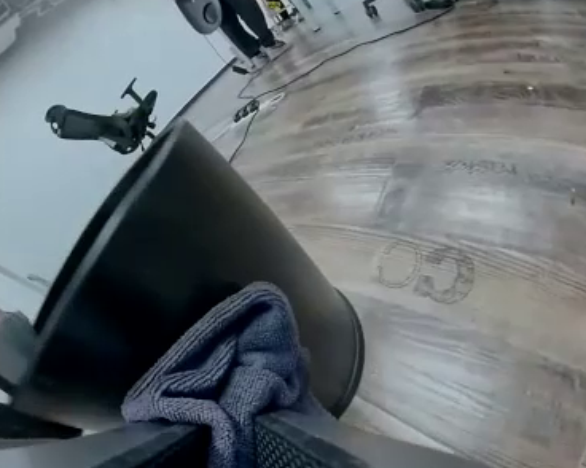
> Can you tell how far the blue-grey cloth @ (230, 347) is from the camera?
9.2 cm
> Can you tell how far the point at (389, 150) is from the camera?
42.6 cm
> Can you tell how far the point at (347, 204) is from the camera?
39.3 cm
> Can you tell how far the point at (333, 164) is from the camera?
48.4 cm
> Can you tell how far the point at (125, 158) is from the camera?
298.9 cm
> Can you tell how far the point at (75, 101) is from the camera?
234.2 cm
